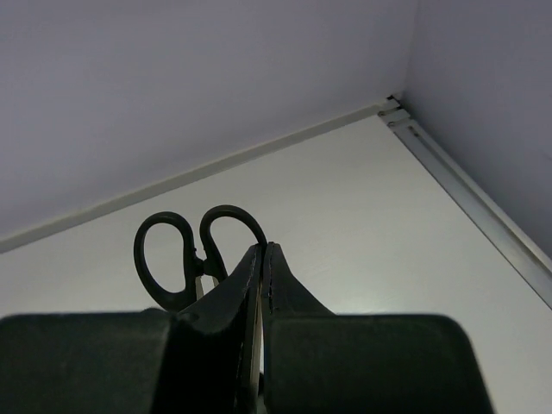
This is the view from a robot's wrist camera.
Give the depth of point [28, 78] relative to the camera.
~0.371 metres
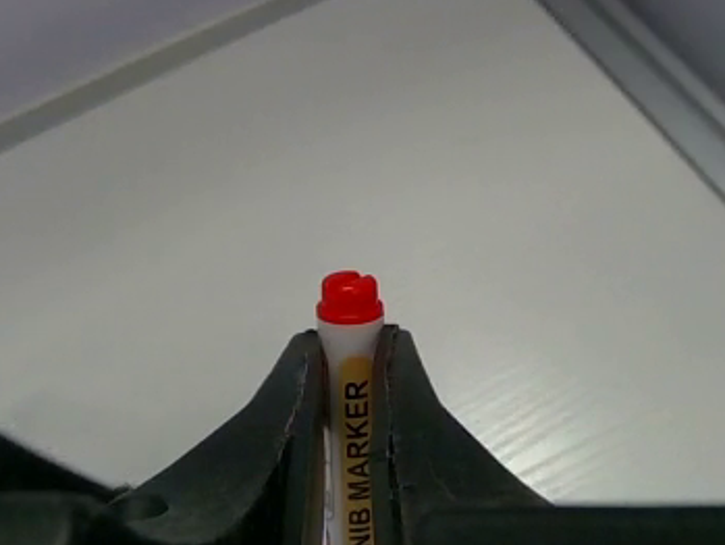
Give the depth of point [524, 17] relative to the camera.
~0.501 metres
